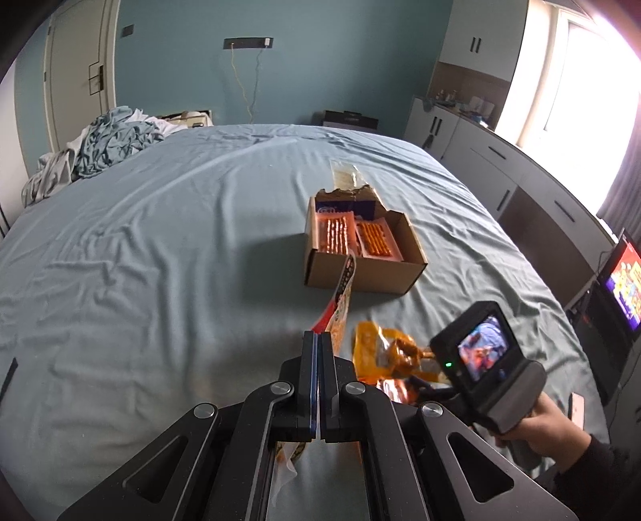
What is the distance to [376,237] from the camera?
386 millimetres

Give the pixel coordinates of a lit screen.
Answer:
[625,289]

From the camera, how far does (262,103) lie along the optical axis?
1.399 metres

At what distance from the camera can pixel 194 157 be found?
599 mm

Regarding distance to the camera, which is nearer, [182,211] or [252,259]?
[252,259]

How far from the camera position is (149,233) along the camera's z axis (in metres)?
0.379

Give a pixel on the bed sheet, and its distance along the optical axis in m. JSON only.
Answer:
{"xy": [160, 241], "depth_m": 0.373}

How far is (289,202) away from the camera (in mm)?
502

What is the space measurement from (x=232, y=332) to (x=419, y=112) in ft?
6.436

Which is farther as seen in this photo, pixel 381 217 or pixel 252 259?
pixel 381 217

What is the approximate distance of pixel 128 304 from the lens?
0.932 ft

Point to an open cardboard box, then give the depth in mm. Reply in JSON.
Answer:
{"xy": [363, 269], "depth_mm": 346}

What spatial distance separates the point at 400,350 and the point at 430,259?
0.758 ft

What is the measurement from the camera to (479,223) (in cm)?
59.9

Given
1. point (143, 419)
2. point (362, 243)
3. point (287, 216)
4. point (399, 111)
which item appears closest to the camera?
point (143, 419)

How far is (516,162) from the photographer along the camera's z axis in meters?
0.894

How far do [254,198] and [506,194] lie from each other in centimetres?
129.7

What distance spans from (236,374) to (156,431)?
12.6cm

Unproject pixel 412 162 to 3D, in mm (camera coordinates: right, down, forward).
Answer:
(350, -411, 806)

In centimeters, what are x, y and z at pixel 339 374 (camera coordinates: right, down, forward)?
(0.8, 3.9, 8.9)
